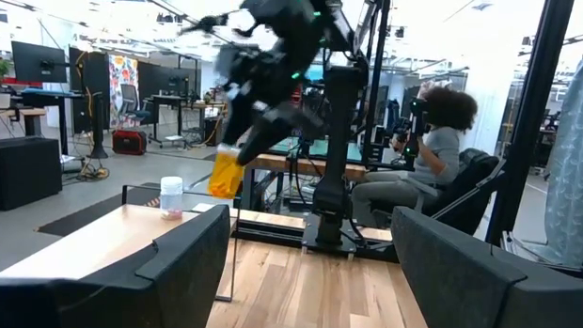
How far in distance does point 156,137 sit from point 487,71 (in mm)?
5420

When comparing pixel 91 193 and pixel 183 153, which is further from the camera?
pixel 183 153

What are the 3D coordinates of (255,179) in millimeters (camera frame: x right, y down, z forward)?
(-252, 111, 2113)

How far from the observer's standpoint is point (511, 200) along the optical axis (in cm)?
65.1

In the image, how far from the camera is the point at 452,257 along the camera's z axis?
0.074 m

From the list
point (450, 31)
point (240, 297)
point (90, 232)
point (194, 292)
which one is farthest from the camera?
point (450, 31)

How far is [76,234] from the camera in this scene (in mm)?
416

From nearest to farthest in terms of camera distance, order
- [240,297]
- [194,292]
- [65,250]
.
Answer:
[194,292], [65,250], [240,297]

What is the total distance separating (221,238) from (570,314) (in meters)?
0.080

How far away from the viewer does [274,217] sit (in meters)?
0.895

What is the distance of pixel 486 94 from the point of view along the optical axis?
3927 millimetres

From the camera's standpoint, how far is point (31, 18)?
434.3cm

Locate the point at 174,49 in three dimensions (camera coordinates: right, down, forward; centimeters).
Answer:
(-211.3, -206.7, 547.2)

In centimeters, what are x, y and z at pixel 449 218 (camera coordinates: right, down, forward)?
(36.5, 12.7, 70.3)

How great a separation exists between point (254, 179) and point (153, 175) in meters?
2.673

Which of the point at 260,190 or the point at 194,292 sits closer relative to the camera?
the point at 194,292

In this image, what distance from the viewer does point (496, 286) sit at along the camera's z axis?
0.199ft

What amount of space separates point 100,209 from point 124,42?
3.610 metres

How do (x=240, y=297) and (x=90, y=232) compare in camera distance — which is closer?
(x=90, y=232)

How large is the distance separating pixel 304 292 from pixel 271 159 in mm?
1336

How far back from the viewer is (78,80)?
4111 millimetres

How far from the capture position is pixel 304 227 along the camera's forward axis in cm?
82.5

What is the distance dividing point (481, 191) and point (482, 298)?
0.717 meters
